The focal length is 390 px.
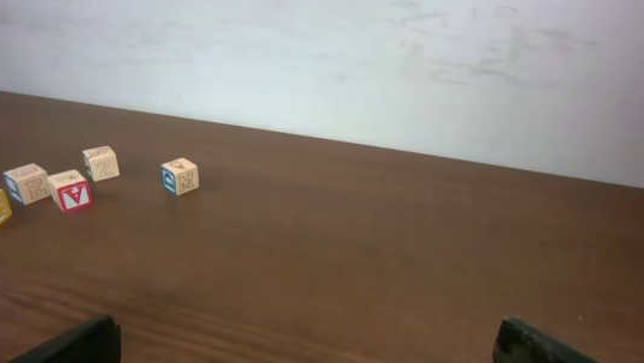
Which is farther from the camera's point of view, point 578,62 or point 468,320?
point 578,62

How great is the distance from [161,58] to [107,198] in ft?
0.963

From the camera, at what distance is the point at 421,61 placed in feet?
1.846

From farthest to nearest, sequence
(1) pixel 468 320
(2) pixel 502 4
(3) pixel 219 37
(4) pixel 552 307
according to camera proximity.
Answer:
(3) pixel 219 37, (2) pixel 502 4, (4) pixel 552 307, (1) pixel 468 320

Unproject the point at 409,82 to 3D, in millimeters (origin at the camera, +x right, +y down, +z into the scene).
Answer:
(128, -145, 579)

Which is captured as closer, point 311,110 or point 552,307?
point 552,307

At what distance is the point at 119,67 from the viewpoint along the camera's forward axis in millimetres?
639

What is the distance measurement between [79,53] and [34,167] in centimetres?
32.0

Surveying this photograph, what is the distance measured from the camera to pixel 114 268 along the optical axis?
33.1cm

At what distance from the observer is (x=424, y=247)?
0.408 metres

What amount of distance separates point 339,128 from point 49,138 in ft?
1.411

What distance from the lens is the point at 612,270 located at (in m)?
0.408

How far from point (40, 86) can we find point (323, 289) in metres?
0.670

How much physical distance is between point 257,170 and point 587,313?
386 millimetres

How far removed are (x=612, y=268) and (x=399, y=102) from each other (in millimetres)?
335

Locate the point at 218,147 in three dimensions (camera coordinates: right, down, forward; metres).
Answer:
(-0.152, -0.049, 0.565)

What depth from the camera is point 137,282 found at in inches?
12.66

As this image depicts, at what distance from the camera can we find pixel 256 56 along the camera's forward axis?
0.597 metres

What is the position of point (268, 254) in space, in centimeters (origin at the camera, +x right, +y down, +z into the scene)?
(-5.2, 7.1, 37.2)

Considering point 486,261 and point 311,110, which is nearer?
point 486,261

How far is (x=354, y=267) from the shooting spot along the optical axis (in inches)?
14.48

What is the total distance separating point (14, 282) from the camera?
0.305 m

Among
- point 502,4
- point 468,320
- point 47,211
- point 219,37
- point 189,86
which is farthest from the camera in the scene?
point 189,86
